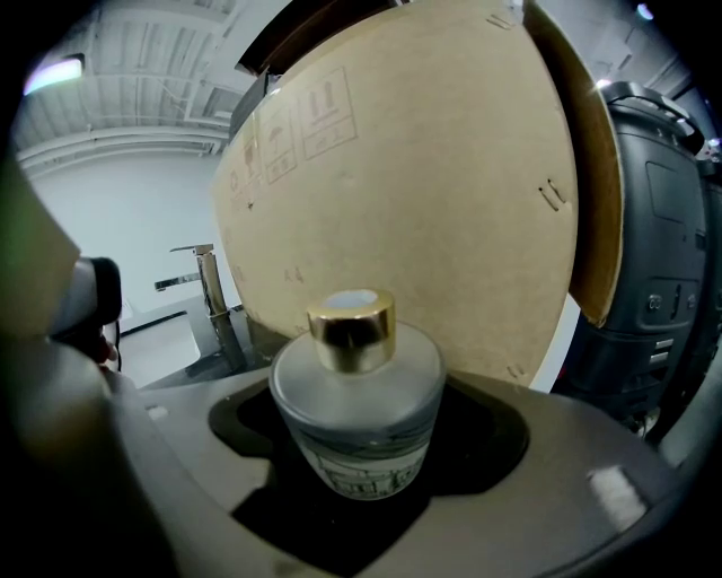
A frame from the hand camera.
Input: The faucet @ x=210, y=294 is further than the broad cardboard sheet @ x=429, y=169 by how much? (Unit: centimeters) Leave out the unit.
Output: 22.0
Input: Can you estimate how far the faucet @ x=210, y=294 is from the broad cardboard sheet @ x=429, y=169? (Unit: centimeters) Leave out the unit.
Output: 45.5
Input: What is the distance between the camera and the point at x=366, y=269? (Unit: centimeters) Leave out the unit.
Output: 13.3
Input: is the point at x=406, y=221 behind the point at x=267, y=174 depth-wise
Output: nope
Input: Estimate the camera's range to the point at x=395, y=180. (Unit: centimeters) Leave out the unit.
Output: 9.7
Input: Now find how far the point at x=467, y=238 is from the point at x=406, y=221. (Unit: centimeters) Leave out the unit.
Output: 3.9
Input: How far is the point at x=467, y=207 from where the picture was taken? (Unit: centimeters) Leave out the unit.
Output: 8.5
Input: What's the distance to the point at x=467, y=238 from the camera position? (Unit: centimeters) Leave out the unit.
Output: 9.1
